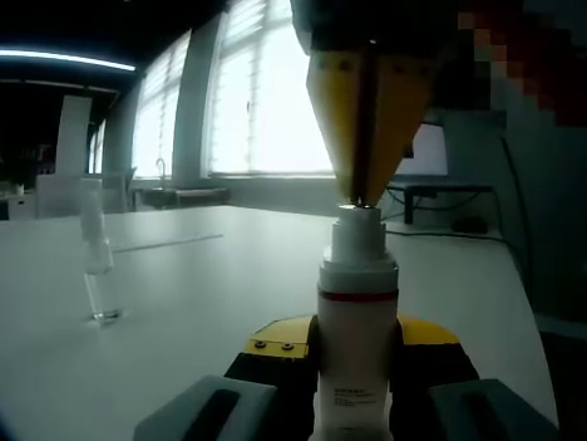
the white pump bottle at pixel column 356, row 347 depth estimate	0.086 meters
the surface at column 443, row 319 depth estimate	0.209 meters
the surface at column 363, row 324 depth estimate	0.085 meters
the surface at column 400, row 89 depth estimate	0.085 meters
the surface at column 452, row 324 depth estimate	0.198 meters
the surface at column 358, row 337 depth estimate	0.086 meters
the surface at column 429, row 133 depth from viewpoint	0.813 meters
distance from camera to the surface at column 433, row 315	0.220 meters
